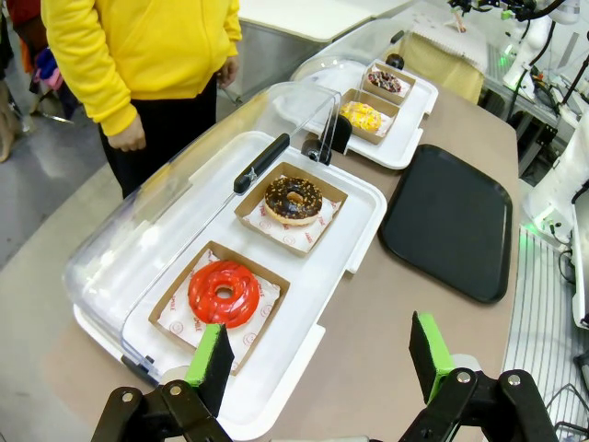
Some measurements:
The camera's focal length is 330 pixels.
<question>If you cropped rows off the top of the photo one at a time, which of the chocolate donut at (293, 200) or the red-glazed donut at (234, 310) would disappear first?</question>
<answer>The chocolate donut</answer>
<question>If the black tray at (446, 225) were pushed to the left in the image, would it end up nearer the photo's centre?</question>
<answer>Yes</answer>
